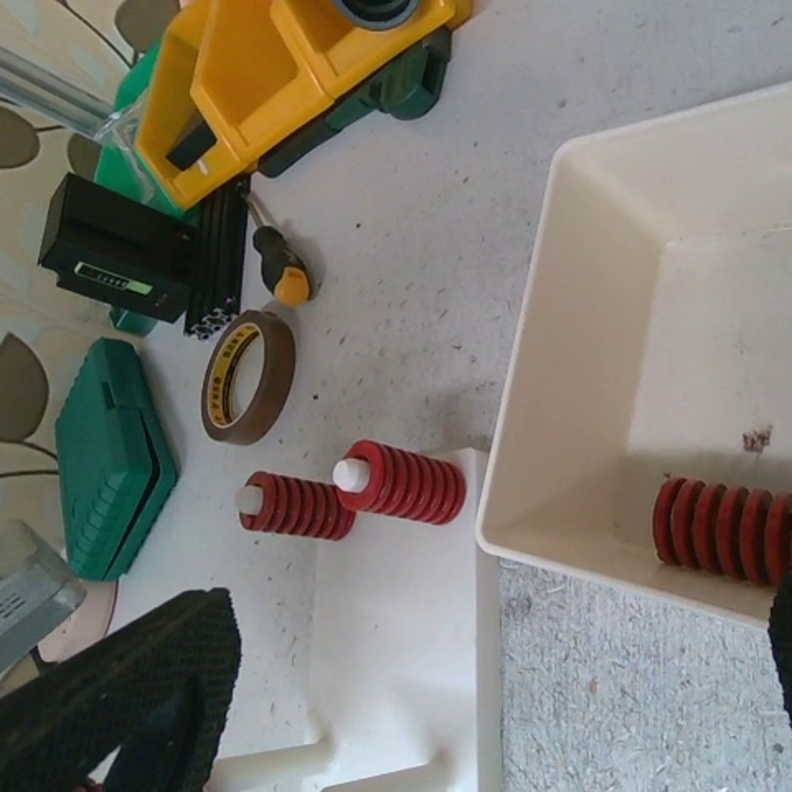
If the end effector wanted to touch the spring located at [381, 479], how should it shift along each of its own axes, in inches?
You'd move 1.8 inches to the left, 3.0 inches down and 5.7 inches forward.
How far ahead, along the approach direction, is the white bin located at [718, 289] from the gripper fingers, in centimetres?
Approx. 17.1 centimetres.
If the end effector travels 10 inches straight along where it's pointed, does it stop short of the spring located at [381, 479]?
nope
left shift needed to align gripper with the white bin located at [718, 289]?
nope
